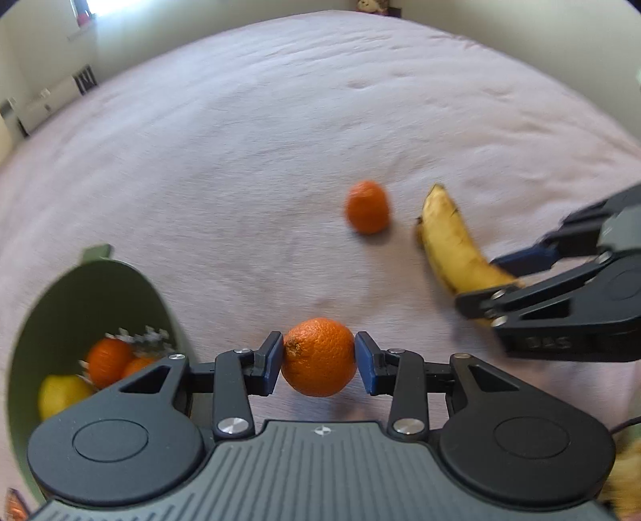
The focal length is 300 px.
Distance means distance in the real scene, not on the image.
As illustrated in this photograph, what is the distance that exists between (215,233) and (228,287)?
0.067m

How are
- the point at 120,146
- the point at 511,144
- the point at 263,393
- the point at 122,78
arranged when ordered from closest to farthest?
the point at 263,393 → the point at 511,144 → the point at 120,146 → the point at 122,78

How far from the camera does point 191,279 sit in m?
0.254

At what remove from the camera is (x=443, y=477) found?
0.144ft

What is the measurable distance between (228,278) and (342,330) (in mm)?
141

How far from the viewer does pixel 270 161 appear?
337 millimetres

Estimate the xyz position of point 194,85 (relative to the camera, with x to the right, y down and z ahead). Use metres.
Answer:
(-0.301, -0.433, 0.566)

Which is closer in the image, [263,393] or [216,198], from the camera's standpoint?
[263,393]

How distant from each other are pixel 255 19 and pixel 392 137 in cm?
207.3

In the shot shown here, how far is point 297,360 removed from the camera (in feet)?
0.447

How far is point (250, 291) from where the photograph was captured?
24.3 cm

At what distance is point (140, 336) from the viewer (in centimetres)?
22.3

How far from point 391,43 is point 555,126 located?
0.503 metres

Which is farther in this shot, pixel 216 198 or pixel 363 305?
pixel 216 198

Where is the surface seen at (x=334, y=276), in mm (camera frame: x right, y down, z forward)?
(10, 6, 242)

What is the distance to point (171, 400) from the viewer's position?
6.7 centimetres

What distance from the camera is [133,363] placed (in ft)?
0.602

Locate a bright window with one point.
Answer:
[86, 8]
